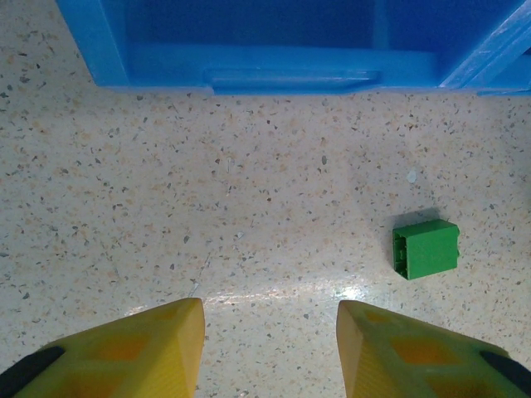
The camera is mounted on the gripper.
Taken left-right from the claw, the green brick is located 101 millimetres to the right.
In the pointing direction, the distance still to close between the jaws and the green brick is 106 millimetres.
